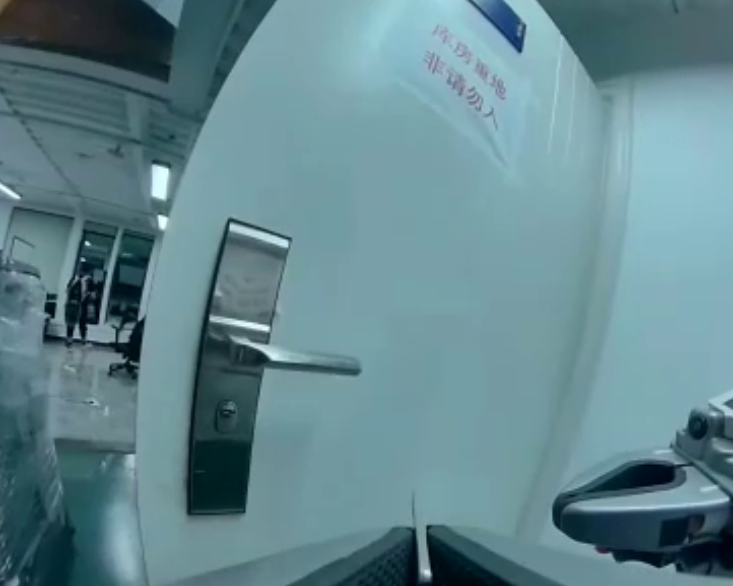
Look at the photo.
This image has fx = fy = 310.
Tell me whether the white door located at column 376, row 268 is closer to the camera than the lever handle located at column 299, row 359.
No
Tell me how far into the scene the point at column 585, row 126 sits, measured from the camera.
73.3 centimeters
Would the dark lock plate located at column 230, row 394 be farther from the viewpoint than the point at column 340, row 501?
No
